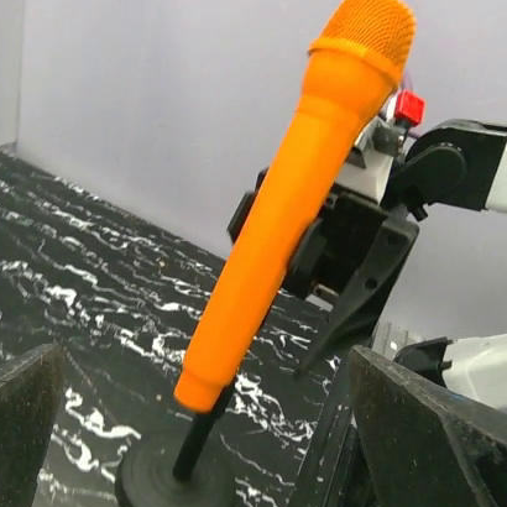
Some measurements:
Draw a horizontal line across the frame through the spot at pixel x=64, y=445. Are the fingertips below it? no
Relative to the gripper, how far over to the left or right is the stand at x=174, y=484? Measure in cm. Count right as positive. -3.0
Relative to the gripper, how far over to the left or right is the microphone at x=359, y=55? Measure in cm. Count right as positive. 7.1
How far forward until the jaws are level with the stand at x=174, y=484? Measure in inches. 2.7
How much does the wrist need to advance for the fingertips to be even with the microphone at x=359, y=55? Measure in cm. 15.0
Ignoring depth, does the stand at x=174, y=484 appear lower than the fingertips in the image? yes
